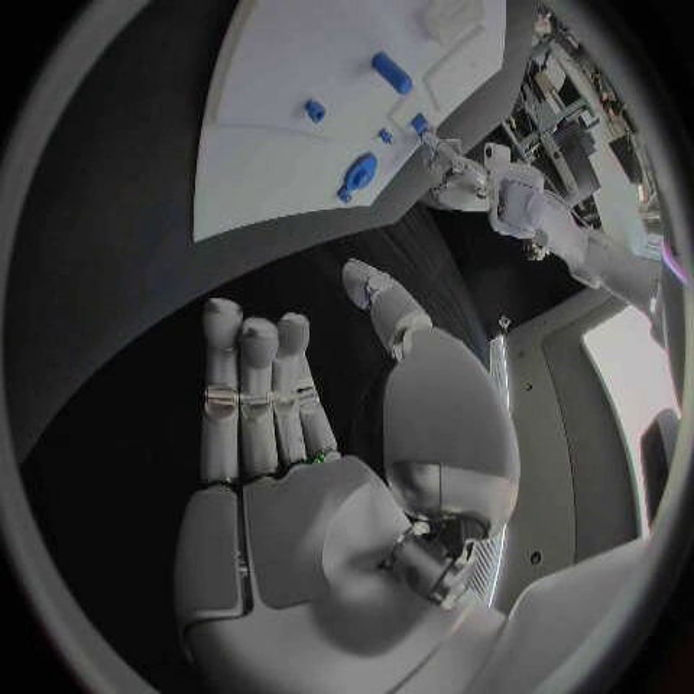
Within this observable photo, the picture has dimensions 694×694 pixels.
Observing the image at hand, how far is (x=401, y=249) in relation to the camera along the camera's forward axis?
154.6 centimetres

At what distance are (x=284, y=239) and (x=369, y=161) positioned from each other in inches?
7.08

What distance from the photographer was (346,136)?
188 millimetres

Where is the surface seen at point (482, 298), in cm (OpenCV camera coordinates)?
(218.4, -60.6, 254.0)

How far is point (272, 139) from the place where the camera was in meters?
0.132

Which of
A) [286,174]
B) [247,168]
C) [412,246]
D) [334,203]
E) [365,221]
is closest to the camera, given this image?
[247,168]

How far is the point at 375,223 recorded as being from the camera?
0.612 metres

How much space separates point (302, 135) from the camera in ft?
0.492

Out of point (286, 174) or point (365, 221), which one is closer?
point (286, 174)

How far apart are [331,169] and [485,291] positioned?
3217 millimetres

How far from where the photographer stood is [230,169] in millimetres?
130

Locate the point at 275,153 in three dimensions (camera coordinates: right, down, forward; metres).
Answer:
(-0.066, -0.154, 0.150)

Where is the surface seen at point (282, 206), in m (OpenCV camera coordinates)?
(-0.082, -0.155, 0.233)

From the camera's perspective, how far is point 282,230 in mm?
293

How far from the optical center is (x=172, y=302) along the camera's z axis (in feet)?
0.677

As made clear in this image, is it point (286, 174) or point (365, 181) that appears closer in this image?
point (286, 174)

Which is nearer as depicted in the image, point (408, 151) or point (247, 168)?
point (247, 168)

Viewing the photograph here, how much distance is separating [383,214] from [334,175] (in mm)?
409

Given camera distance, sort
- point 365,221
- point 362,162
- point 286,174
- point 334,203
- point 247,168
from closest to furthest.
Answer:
1. point 247,168
2. point 286,174
3. point 362,162
4. point 334,203
5. point 365,221

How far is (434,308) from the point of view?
1835mm

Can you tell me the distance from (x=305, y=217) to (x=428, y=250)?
1.984m

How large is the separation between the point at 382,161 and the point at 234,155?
0.273 metres

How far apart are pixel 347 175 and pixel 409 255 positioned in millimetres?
1561
